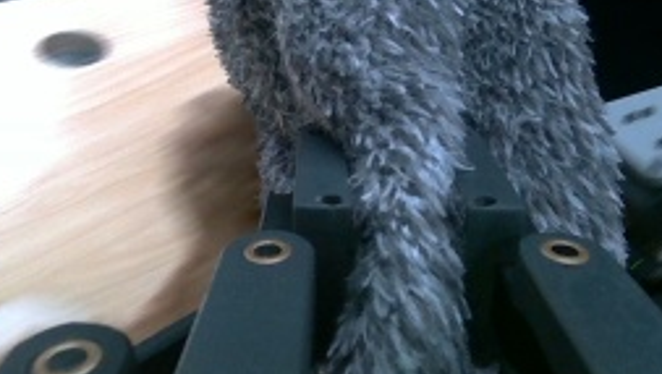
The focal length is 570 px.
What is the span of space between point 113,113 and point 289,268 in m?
0.360

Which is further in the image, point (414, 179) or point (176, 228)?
point (176, 228)

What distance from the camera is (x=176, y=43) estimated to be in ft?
1.543

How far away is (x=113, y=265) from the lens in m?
0.311

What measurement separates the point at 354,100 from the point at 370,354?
0.139 ft

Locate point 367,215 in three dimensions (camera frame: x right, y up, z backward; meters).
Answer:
(0.006, -0.004, -0.088)

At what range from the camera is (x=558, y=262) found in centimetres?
7.5

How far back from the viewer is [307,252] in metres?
0.078

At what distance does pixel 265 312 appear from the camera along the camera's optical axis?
66 mm

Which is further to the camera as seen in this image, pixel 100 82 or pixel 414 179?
pixel 100 82

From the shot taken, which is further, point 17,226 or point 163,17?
point 163,17

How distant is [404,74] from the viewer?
0.098 m

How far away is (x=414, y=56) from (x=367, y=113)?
0.014 meters

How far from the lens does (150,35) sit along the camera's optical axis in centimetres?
47.1

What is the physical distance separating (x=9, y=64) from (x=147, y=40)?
103 millimetres

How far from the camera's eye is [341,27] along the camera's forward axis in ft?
0.331

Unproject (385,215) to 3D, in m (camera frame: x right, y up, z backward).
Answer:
(0.008, -0.004, -0.086)

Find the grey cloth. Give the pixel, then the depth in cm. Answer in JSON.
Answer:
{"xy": [409, 98], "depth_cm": 9.6}
